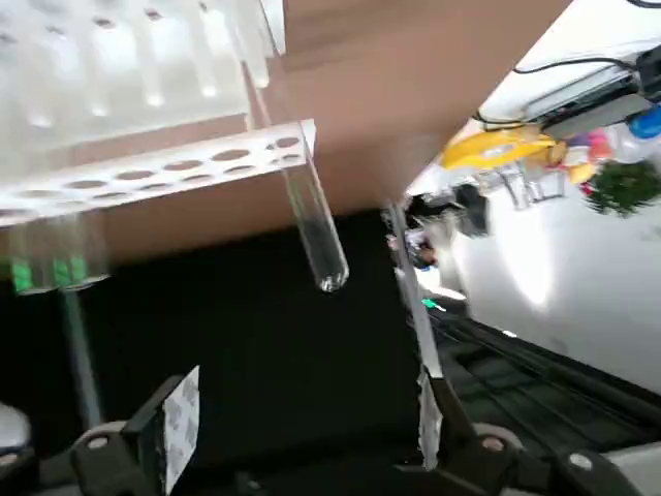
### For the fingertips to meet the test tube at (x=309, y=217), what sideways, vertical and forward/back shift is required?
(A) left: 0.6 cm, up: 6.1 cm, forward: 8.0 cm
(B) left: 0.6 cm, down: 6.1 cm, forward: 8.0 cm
A

